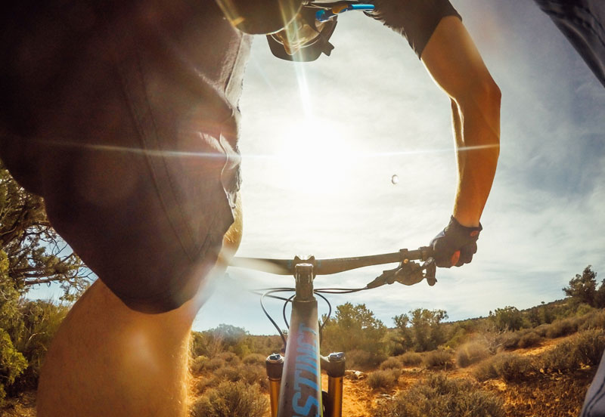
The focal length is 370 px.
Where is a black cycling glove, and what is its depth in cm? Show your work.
Pixel: (455, 245)
Opposite edges: (435, 262), (480, 223)
Size in pixels = √((480 − 435)² + (262 − 223)²) = 60 px
Physical size ≈ 12.5 cm
Depth = focal length × physical size ÷ size in pixels = 370 × 12.5 ÷ 60 = 77.1 cm
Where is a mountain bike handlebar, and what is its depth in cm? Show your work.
Pixel: (332, 263)
Opposite edges: (232, 266), (432, 255)
Size in pixels = √((432 − 232)² + (266 − 255)²) = 200 px
Physical size ≈ 40.9 cm
Depth = focal length × physical size ÷ size in pixels = 370 × 40.9 ÷ 200 = 75.7 cm
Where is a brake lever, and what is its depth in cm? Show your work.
Pixel: (407, 274)
Opposite edges: (366, 285), (436, 268)
Size in pixels = √((436 − 366)² + (285 − 268)²) = 72 px
Physical size ≈ 15.8 cm
Depth = focal length × physical size ÷ size in pixels = 370 × 15.8 ÷ 72 = 81.2 cm
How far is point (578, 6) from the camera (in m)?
0.290
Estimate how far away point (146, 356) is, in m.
0.581
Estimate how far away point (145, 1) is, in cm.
34.6
